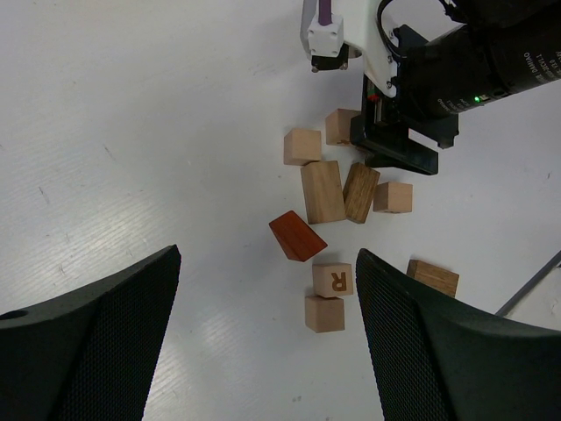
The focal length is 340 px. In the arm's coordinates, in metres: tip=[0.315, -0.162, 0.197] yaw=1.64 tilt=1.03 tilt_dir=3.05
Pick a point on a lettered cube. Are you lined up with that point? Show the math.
Lettered cube: at (333, 279)
Where the gripper would land, going straight down: (222, 253)
Gap right in the image ≈ 0.105 m
Gap up in the image ≈ -0.023 m
Image right, in the arm's axes = (cos(yaw), sin(yaw)) = (cos(1.64), sin(1.64)) = (-0.069, 0.998)
Image up, in the arm's axes = (-sin(yaw), cos(yaw)) = (-0.998, -0.069)
Move = gap right × image right + gap up × image up = 0.105 × (-0.069, 0.998) + (-0.023) × (-0.998, -0.069) = (0.016, 0.106) m
Target = tip + move = (0.315, -0.162) + (0.016, 0.106) = (0.331, -0.056) m
Distance to move = √(0.016² + 0.106²) = 0.107 m
Lined up (within 0.02 m)? 0.107 ≥ 0.02, so no
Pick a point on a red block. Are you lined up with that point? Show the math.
Red block: at (298, 237)
Where the gripper would land, going straight down: (222, 253)
Gap right in the image ≈ 0.069 m
Gap up in the image ≈ 0.016 m
Image right, in the arm's axes = (cos(yaw), sin(yaw)) = (cos(1.64), sin(1.64)) = (-0.069, 0.998)
Image up, in the arm's axes = (-sin(yaw), cos(yaw)) = (-0.998, -0.069)
Move = gap right × image right + gap up × image up = 0.069 × (-0.069, 0.998) + 0.016 × (-0.998, -0.069) = (-0.021, 0.068) m
Target = tip + move = (0.315, -0.162) + (-0.021, 0.068) = (0.294, -0.094) m
Distance to move = √((-0.021)² + 0.068²) = 0.071 m
Lined up (within 0.02 m)? 0.071 ≥ 0.02, so no
